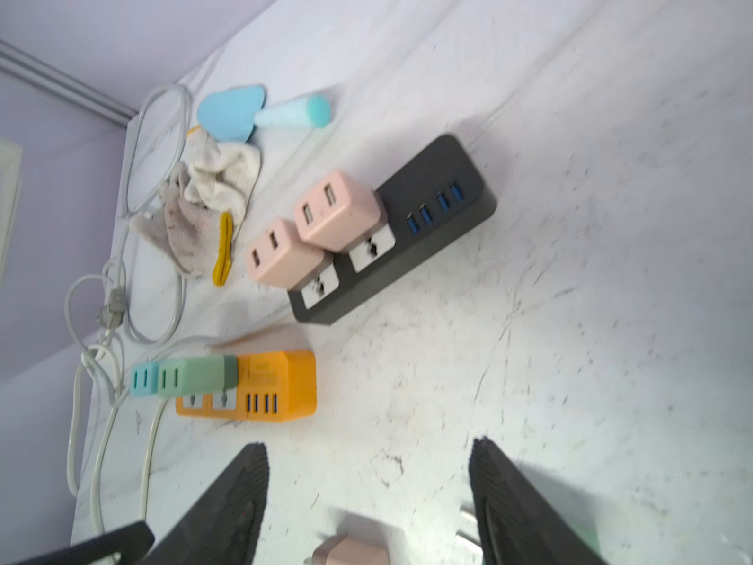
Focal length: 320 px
- Is the gap between the fingertips and the black power strip near (x=438, y=200) smaller than 0.085 meters? Yes or no?
- no
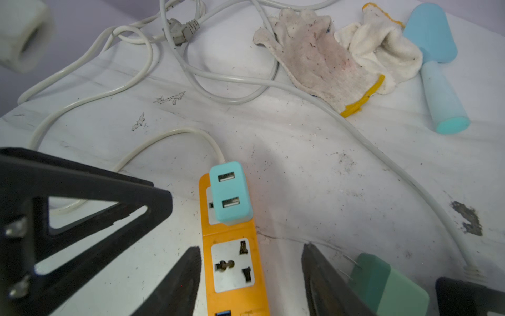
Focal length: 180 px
- Is the gap between the fingertips and the orange power strip near (x=244, y=301) smaller than 0.19 meters? Yes or no?
- yes
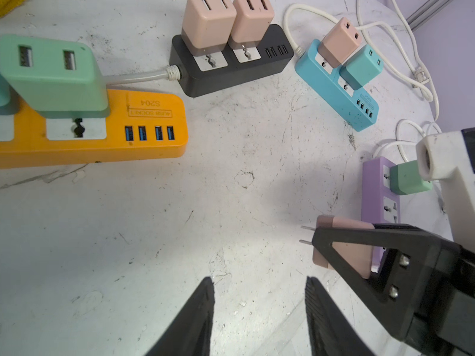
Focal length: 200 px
- Is the gap between the fingertips and the green plug near (x=407, y=183) smaller than 0.6 meters? Yes or no?
- yes
